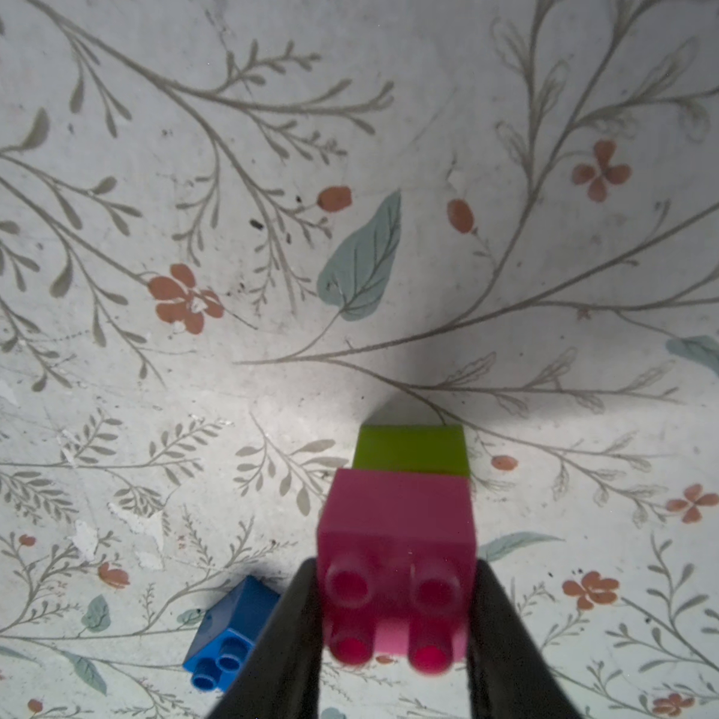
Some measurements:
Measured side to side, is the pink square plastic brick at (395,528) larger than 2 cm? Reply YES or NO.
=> YES
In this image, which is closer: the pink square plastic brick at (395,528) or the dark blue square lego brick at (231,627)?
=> The pink square plastic brick
